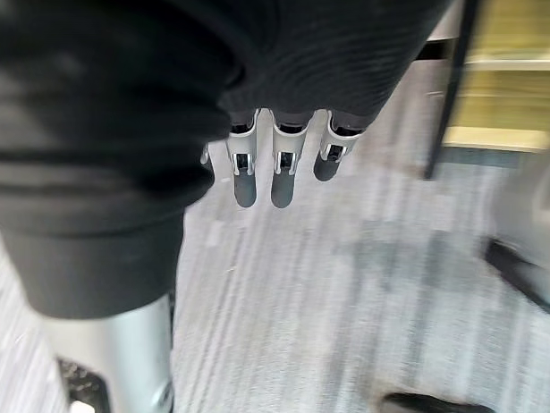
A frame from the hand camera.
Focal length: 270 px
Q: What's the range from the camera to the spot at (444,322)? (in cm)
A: 49.2 cm.
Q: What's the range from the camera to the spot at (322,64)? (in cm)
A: 6.1 cm.
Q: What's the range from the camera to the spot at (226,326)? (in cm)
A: 62.1 cm.
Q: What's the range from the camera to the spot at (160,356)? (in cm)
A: 6.0 cm.
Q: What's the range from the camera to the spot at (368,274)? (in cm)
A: 55.2 cm.
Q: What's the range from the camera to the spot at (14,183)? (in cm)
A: 4.2 cm.
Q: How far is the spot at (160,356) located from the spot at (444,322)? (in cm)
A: 57.1 cm.
